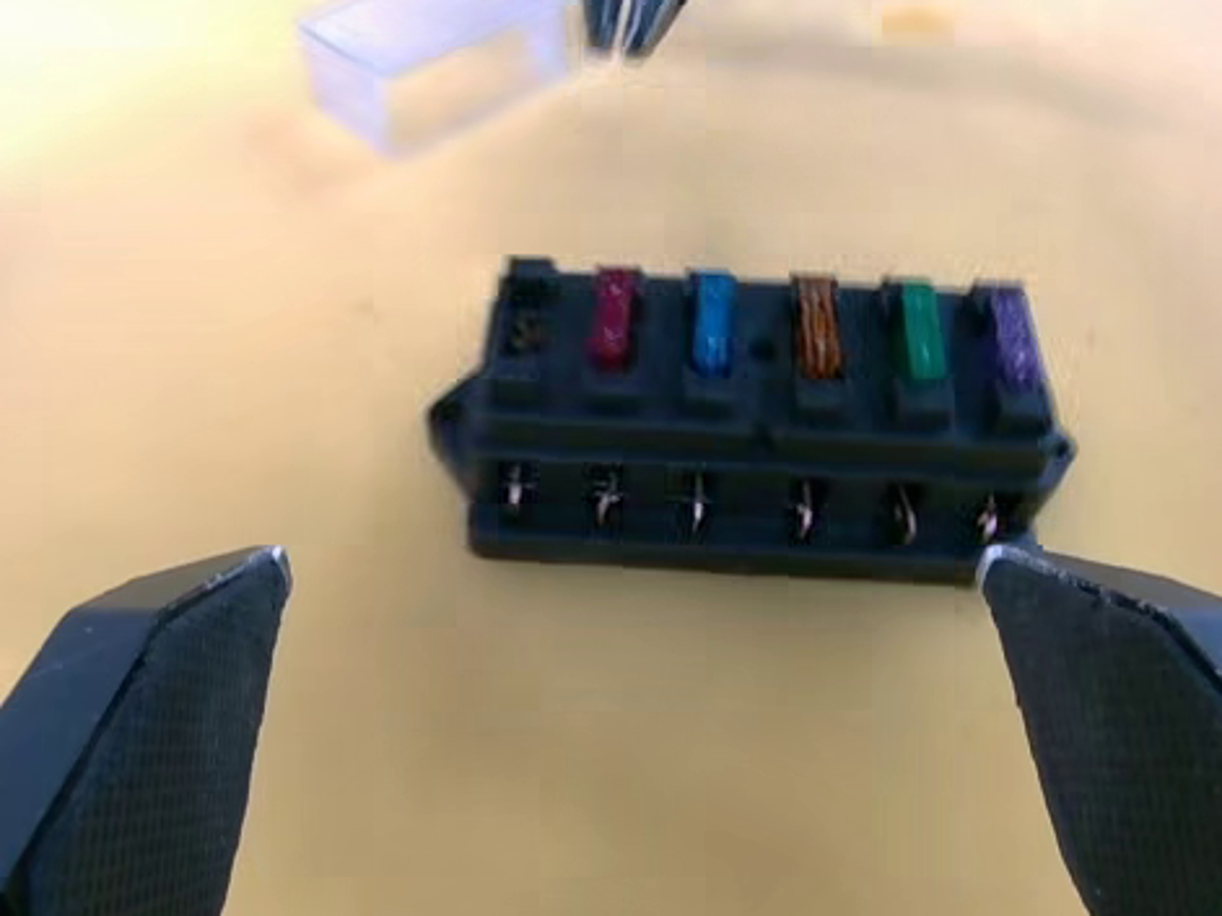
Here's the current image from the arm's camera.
**Is pulling the blue fuse seen at (x=714, y=289) to the right in the photo a way to move it away from the green fuse seen at (x=922, y=361)?**
No.

**A mislabeled point sits on the green fuse seen at (x=922, y=361) although it was supposed to mark the blue fuse seen at (x=714, y=289). Is the mistake an offset to the right or left?**
Right.

